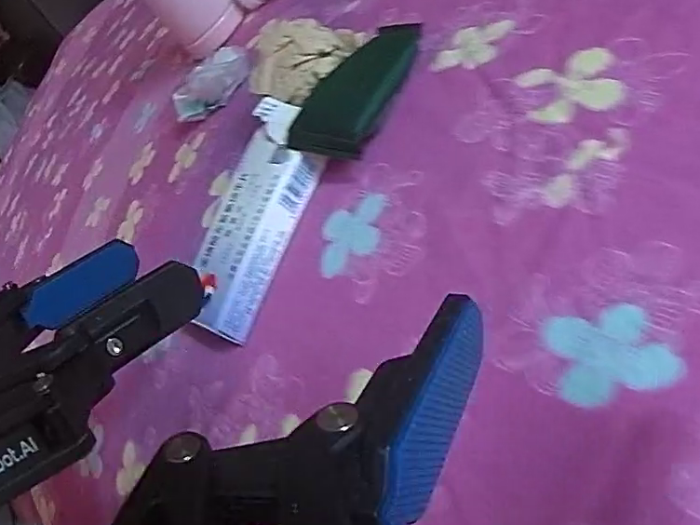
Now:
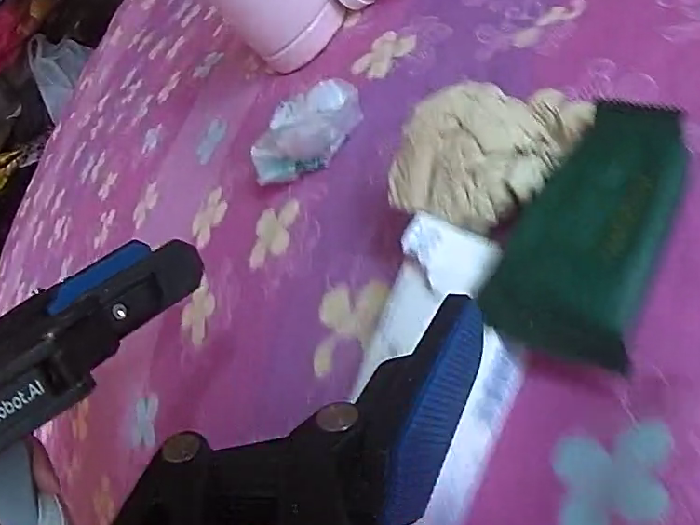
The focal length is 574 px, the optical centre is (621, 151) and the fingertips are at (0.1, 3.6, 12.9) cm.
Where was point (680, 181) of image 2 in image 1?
[411, 60]
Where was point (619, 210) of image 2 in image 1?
[370, 74]
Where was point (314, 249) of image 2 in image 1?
[211, 155]
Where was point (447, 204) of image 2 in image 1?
[280, 87]
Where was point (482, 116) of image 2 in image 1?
[302, 34]
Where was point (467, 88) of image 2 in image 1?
[298, 22]
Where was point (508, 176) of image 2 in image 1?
[315, 67]
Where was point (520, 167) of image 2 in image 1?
[322, 62]
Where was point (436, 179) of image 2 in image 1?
[275, 74]
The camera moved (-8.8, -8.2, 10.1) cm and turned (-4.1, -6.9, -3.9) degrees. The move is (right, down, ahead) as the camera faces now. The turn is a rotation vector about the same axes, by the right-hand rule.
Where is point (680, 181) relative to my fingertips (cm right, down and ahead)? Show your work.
Same point in image 1: (411, 60)
Lens distortion: too large to triangulate
Estimated depth ≈ 18.0 cm
Right of the camera = (x − centre x) × depth / focal length = (680 − 621) × 18.0 / 574 = 1.9 cm
Down from the camera = (y − centre y) × depth / focal length = (181 − 151) × 18.0 / 574 = 0.9 cm
Offset = (right, down, depth) − fingertips = (1.9, 0.9, 18.0) − (0.1, 3.6, 12.9) = (1.8, -2.7, 5.1) cm
Would the fingertips close on that exact spot? no
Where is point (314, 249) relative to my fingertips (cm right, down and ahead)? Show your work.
Same point in image 1: (211, 155)
Lens distortion: too large to triangulate
Estimated depth ≈ 23.5 cm
Right of the camera ≈ -14.2 cm
Down from the camera ≈ 4.5 cm
Offset = (right, down, depth) − fingertips = (-14.2, 4.5, 23.5) − (0.1, 3.6, 12.9) = (-14.3, 0.9, 10.6) cm
Would the fingertips close on that exact spot? no
